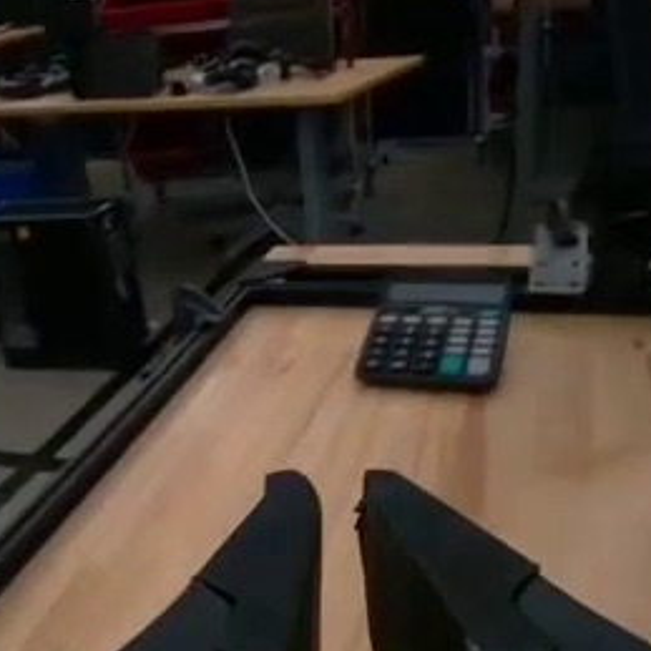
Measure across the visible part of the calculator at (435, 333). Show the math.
Physical size ~ 11.5 cm
Endpoints: (370, 329), (505, 338)
Apparent size = sqrt((505 - 370)**2 + (338 - 329)**2) = 135 px
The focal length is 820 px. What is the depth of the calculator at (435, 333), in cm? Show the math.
Distance from the camera = focal length * physical size / apparent size = 820 * 11.5 / 135 = 69.9 cm
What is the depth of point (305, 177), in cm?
305.5
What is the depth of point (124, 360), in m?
2.726
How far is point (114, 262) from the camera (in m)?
2.582
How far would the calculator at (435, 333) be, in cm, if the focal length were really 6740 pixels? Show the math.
Distance from the camera = focal length * physical size / apparent size = 6740 * 11.5 / 135 = 574.1 cm
